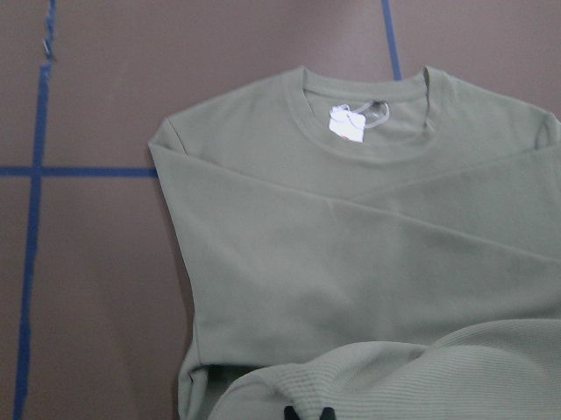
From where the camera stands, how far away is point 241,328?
394 millimetres

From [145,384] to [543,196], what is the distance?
1.617ft

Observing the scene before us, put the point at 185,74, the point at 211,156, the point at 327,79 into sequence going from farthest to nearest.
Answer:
the point at 327,79 > the point at 185,74 > the point at 211,156

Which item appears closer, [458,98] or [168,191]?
[168,191]

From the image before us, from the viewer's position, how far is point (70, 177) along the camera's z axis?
40.2 centimetres

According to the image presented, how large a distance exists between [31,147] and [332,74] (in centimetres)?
33.6

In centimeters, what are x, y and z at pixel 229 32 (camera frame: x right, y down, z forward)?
(-6.0, -21.0, 47.6)

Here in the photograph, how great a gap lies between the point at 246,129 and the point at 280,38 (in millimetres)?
130

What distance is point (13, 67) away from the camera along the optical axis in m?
0.418

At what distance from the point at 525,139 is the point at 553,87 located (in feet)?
0.348

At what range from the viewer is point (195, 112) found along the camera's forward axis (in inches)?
17.24

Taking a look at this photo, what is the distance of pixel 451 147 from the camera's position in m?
0.491

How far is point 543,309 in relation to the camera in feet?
1.502

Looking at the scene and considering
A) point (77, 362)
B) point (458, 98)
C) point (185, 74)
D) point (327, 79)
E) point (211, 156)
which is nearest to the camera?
point (77, 362)

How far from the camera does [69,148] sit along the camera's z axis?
40.9cm

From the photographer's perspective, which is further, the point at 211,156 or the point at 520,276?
the point at 520,276

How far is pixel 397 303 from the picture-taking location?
0.429 metres

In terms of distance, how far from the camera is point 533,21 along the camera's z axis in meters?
0.578

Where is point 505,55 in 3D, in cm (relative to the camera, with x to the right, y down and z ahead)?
(30.3, -21.3, 54.9)

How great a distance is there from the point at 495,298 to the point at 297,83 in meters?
0.330

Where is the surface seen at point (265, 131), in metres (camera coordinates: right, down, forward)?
(-0.017, -0.089, 0.448)

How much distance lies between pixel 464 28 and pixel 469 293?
1.166 feet

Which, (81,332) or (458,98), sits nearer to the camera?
(81,332)
